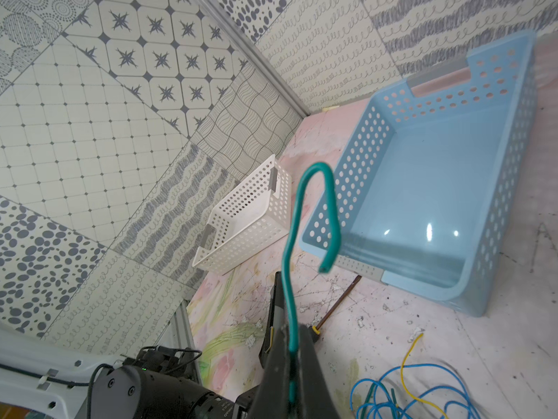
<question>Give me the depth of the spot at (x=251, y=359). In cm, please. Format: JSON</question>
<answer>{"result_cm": 41.1}</answer>
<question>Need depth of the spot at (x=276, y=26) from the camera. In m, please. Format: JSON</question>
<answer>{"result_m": 0.615}</answer>
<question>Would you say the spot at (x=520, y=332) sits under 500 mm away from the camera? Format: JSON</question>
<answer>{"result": true}</answer>
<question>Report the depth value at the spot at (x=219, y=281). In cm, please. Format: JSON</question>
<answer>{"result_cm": 65.3}</answer>
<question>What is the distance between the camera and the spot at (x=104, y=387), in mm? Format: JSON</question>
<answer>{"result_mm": 226}</answer>
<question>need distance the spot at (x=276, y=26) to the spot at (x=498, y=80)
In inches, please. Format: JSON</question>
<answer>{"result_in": 21.0}</answer>
